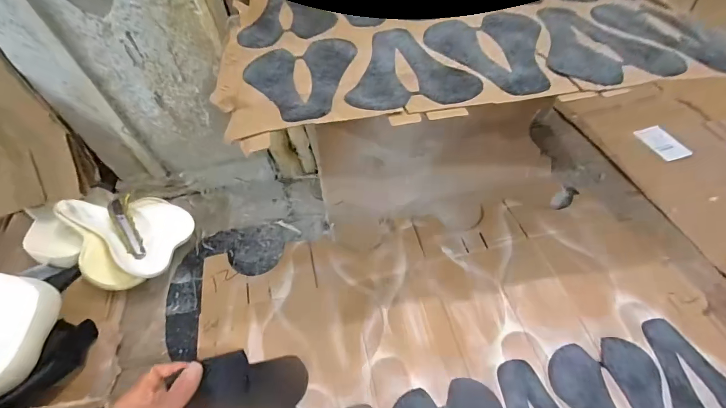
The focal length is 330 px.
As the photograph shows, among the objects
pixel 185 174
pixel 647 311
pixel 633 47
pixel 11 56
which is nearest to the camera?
pixel 633 47

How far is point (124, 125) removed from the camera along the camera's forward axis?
0.693 meters

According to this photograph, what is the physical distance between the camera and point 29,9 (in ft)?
1.674

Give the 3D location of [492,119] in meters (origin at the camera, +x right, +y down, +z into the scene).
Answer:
(0.314, -0.205, 0.788)

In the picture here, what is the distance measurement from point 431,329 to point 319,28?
0.624 meters

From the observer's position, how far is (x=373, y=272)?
71.4 cm

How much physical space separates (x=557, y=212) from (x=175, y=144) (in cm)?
94.2

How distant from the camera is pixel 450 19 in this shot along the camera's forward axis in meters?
0.591

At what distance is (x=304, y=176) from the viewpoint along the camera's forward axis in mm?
865

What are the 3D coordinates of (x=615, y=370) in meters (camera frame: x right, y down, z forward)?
(0.451, 0.298, 0.582)

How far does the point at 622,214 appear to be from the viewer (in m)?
0.924

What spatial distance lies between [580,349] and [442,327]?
0.248 meters

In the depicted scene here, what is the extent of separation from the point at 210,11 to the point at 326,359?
27.81 inches

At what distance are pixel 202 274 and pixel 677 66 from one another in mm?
904

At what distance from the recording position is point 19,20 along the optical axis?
0.516m

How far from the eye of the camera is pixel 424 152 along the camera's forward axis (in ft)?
2.564

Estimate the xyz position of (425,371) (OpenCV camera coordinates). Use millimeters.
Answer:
(115, 310, 604)

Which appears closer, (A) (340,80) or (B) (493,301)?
(A) (340,80)

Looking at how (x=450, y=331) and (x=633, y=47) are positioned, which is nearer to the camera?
(x=633, y=47)

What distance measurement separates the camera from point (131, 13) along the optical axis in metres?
0.544

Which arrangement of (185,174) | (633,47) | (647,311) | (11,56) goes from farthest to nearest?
(185,174)
(647,311)
(11,56)
(633,47)

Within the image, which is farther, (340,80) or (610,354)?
(610,354)

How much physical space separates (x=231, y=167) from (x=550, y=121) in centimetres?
99.2
